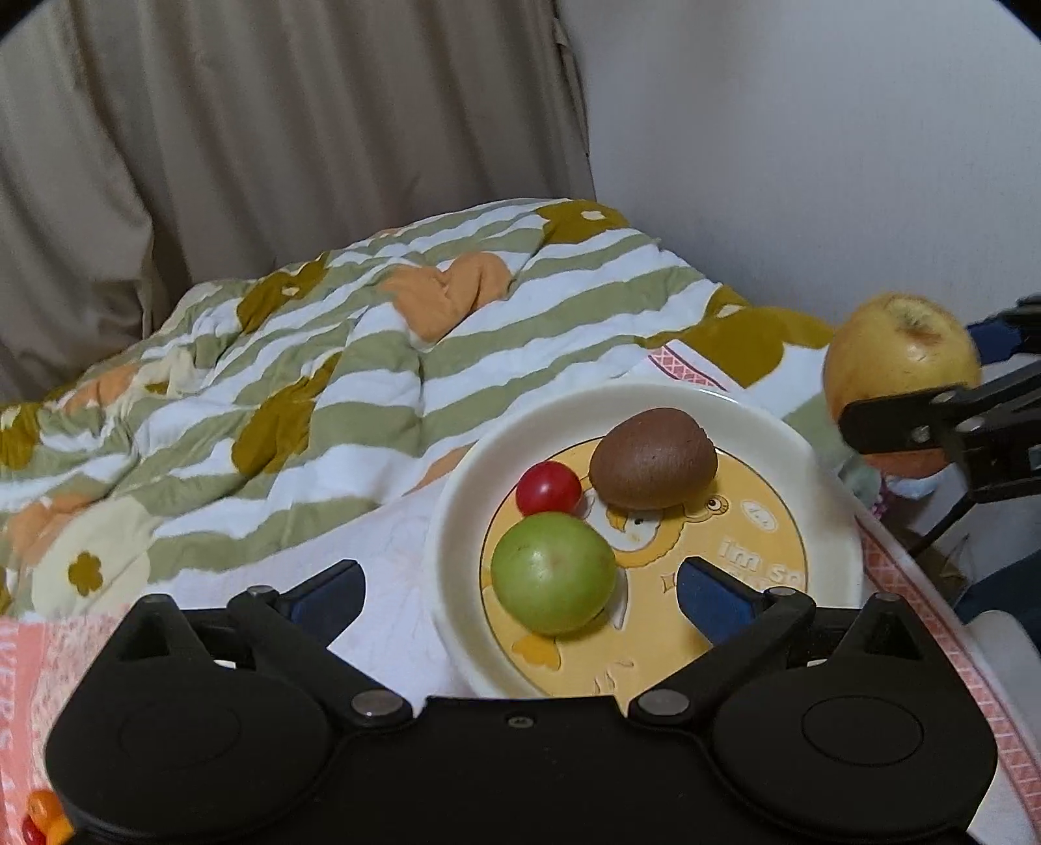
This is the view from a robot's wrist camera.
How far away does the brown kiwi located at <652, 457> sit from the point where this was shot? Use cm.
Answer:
The camera sees the brown kiwi located at <652, 457> at a depth of 22.4 centimetres.
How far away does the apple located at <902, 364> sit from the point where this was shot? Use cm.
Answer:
The camera sees the apple located at <902, 364> at a depth of 12.3 centimetres.
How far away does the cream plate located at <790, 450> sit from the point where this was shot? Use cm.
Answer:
The camera sees the cream plate located at <790, 450> at a depth of 22.8 centimetres.
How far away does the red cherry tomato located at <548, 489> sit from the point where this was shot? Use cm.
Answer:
The camera sees the red cherry tomato located at <548, 489> at a depth of 23.4 centimetres.
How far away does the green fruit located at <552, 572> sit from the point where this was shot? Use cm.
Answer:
The camera sees the green fruit located at <552, 572> at a depth of 18.2 centimetres.
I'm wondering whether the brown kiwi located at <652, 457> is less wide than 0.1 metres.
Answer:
Yes.
